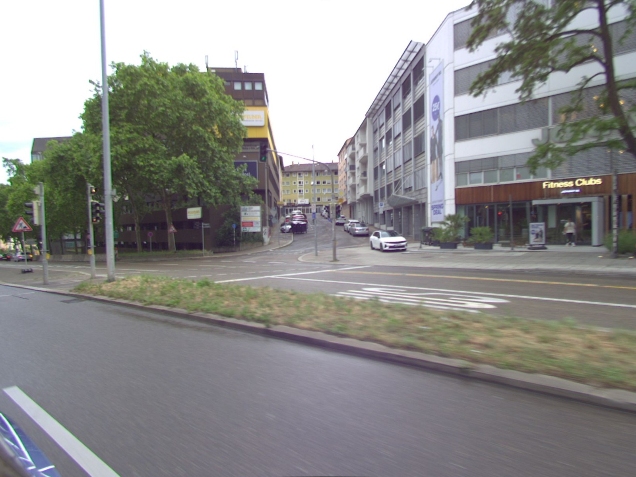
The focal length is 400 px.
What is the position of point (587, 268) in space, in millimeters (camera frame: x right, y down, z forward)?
(9906, 1055, 14320)

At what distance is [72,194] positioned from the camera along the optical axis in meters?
42.3

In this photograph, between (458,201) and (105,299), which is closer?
(105,299)

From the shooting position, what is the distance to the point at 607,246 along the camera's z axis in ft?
60.5

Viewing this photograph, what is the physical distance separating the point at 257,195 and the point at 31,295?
1704 inches

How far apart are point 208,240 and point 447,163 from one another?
2779 cm

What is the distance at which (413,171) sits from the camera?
3849 cm

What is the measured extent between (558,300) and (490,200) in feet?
68.2

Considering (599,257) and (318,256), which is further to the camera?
(318,256)

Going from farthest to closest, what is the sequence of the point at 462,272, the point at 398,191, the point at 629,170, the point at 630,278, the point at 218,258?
the point at 398,191, the point at 218,258, the point at 629,170, the point at 462,272, the point at 630,278

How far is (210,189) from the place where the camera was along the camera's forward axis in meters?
36.9

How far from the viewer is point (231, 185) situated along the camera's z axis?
127 ft

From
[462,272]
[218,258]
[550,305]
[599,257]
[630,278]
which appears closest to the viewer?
[550,305]

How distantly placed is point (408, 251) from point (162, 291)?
825 inches

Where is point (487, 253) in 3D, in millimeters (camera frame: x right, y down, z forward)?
(9574, 828, 22099)

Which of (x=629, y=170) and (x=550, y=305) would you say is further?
(x=629, y=170)

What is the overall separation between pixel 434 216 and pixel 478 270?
17.5 meters

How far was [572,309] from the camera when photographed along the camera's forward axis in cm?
733

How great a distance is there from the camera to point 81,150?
1522 inches

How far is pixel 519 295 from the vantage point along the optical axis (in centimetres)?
891

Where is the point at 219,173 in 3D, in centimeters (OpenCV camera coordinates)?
(-993, -645, 4040)

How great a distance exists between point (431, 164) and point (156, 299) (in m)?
28.6

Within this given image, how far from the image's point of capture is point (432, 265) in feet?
61.7
